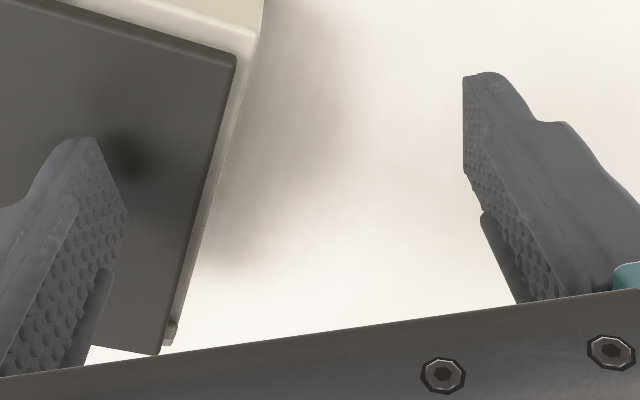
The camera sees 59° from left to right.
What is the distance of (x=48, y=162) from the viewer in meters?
0.14

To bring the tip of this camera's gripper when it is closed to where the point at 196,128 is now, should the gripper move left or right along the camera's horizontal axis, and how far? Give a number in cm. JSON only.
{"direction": "left", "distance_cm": 2.5}

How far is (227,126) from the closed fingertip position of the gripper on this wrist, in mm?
24

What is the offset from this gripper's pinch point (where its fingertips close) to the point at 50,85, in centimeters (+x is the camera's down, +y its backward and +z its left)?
(-1.7, 0.4, 6.1)

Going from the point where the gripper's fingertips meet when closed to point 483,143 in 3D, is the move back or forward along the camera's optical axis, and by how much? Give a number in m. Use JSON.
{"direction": "back", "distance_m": 0.033}

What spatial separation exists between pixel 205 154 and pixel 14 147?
0.05 metres

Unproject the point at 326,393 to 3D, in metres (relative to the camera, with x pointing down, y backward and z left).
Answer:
(0.021, -0.061, -0.001)

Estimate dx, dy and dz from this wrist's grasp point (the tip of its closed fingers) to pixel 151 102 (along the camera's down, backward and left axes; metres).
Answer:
(-0.013, 0.000, 0.036)

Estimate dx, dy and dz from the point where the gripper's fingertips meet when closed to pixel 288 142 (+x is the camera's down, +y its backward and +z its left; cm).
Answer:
(-1.1, -8.6, 0.4)

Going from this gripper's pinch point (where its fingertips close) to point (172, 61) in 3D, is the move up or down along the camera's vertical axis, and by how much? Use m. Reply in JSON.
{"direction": "up", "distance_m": 0.023}

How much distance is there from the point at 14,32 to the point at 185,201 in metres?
0.06

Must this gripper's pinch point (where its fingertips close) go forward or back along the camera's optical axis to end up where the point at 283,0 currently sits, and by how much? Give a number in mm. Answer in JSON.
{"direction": "forward", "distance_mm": 53}

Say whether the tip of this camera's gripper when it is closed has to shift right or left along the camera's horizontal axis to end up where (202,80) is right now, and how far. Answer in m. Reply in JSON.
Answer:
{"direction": "left", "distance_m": 0.022}

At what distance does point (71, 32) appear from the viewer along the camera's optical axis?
0.14 metres

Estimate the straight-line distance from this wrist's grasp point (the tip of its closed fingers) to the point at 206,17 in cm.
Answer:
4.1

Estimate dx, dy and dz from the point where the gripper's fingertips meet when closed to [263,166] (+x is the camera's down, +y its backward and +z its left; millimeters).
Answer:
(-2, -92, 15)

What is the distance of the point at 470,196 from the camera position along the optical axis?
25.9cm

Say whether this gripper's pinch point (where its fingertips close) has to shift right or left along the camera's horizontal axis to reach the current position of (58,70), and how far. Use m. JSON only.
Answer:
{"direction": "left", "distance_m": 0.058}

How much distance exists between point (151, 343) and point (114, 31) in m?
0.11

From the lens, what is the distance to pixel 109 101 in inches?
5.98
